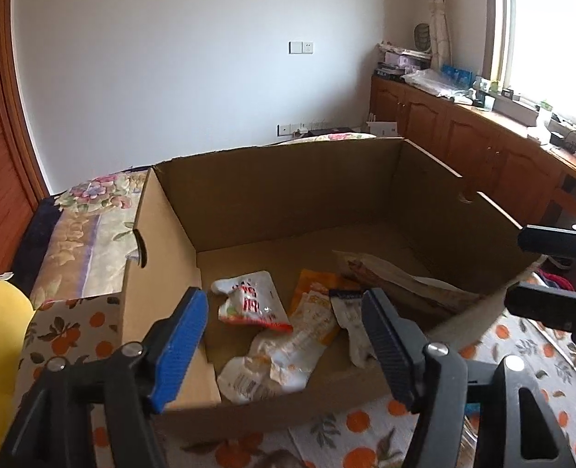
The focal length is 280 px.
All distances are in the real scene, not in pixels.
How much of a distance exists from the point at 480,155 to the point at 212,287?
1.51m

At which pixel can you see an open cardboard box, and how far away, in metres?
[288, 189], 0.323 metres

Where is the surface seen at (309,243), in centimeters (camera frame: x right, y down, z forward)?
(2.8, 1.2, 35.7)

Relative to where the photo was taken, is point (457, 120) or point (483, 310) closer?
point (483, 310)

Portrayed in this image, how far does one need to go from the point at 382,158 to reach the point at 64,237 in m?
0.85

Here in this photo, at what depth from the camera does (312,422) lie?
19.2 cm

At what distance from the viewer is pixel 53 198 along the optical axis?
78.4 cm

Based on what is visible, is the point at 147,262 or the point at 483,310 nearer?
the point at 483,310

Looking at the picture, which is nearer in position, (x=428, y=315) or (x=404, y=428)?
(x=404, y=428)

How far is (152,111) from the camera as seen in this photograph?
1561 millimetres

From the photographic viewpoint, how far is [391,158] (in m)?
0.34

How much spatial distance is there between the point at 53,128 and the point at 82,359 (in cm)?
194.3

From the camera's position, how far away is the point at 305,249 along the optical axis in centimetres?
34.7

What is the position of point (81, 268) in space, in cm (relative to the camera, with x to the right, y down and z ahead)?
(-52.6, 9.6, 58.3)

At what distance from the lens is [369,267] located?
26.5 cm

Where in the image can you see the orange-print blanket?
(519,352)

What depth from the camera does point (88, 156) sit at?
155.1 cm

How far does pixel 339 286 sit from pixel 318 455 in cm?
16.6

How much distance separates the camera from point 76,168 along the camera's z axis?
5.118ft
